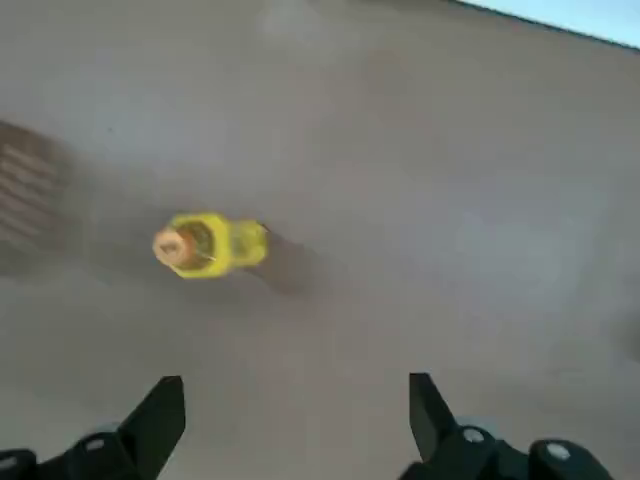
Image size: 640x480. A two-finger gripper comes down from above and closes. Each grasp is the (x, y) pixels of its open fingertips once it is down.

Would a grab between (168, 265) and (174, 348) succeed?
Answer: No

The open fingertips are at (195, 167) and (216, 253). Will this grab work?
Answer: No

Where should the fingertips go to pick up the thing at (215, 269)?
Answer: [[175, 205], [195, 290]]

